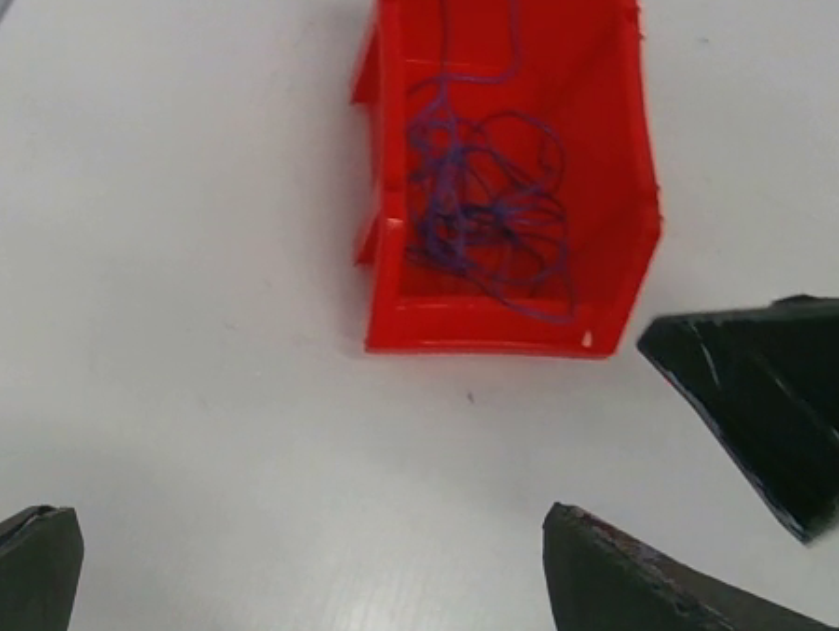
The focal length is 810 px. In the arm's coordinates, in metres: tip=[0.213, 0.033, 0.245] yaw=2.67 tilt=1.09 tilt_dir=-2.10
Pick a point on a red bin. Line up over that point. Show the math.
Red bin: pixel (571, 84)
Where the gripper would land: (258, 570)
Gap right in the image ≈ 0.148 m
Gap up in the image ≈ 0.237 m
Image right, in the arm's axes = (cos(yaw), sin(yaw)) = (cos(2.67), sin(2.67)) = (-0.891, 0.454)
Image up, in the arm's axes = (-sin(yaw), cos(yaw)) = (-0.454, -0.891)
Move = gap right · image right + gap up · image up = 0.148 · (-0.891, 0.454) + 0.237 · (-0.454, -0.891) = (-0.239, -0.144) m
Goal = tip + move = (0.213, 0.033) + (-0.239, -0.144) = (-0.026, -0.111) m
Length of the move = √((-0.239)² + (-0.144)²) = 0.279 m
Lined up to begin with (within 0.02 m)? 0.279 ≥ 0.02, so no
